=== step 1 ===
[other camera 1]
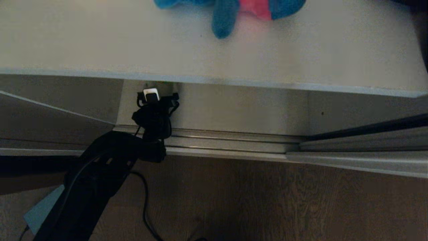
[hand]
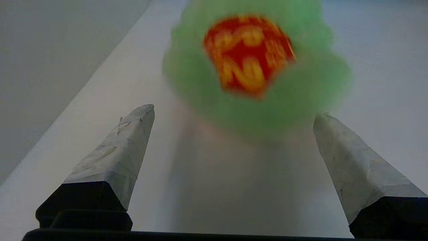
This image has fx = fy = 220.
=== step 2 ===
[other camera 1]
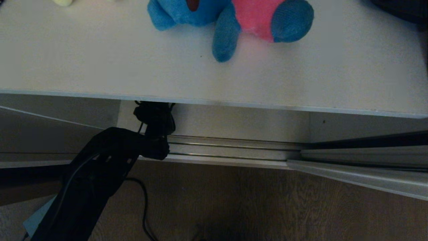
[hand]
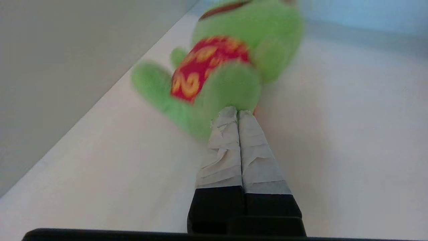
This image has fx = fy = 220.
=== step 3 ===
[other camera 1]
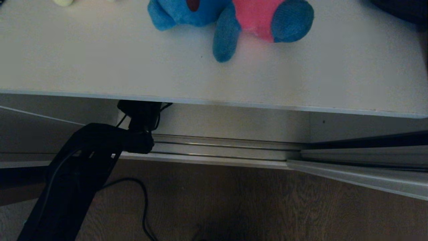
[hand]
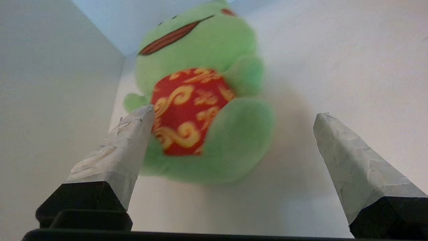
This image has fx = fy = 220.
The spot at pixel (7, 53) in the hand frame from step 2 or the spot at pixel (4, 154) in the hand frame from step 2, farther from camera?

spot at pixel (4, 154) in the hand frame from step 2

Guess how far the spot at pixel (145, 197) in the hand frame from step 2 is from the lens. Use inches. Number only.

6.7

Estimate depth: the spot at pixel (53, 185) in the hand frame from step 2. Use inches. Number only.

6.9

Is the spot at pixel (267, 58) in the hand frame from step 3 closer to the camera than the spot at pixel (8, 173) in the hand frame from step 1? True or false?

False.

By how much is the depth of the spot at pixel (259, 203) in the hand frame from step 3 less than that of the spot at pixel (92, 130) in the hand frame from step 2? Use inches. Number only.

2.1

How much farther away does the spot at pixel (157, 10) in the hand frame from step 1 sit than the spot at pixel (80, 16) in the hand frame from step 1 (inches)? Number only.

4.0

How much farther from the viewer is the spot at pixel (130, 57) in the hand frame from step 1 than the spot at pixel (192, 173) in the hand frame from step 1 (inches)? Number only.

3.2

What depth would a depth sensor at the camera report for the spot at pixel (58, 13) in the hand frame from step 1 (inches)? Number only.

6.7

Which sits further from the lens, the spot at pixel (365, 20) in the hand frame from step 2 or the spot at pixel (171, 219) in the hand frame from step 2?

spot at pixel (365, 20) in the hand frame from step 2

